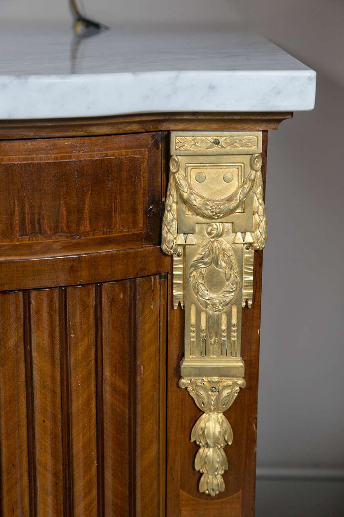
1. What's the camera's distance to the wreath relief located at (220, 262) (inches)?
34.7 in
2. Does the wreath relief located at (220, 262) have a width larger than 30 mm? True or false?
True
